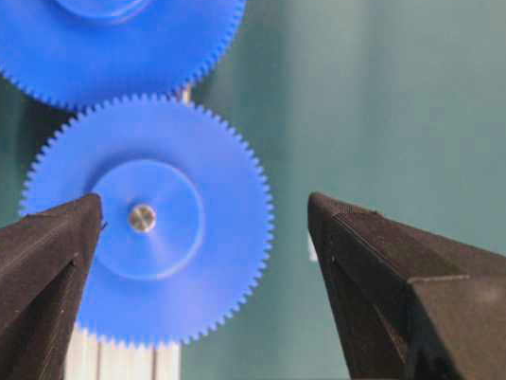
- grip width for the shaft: 11 millimeters
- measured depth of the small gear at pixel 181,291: 283 millimeters
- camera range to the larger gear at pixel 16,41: 310 millimeters
